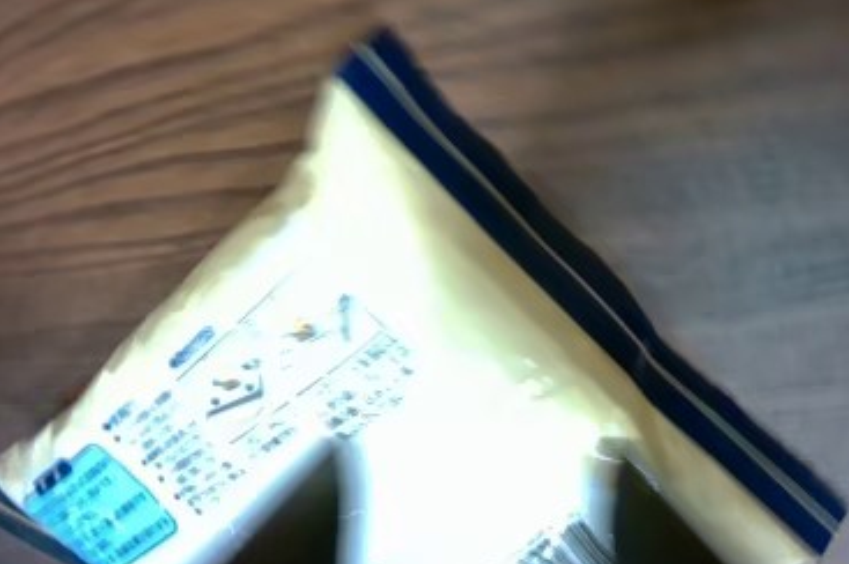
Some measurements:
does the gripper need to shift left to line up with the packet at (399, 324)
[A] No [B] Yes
[B] Yes
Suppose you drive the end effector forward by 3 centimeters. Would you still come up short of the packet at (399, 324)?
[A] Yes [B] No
[A] Yes
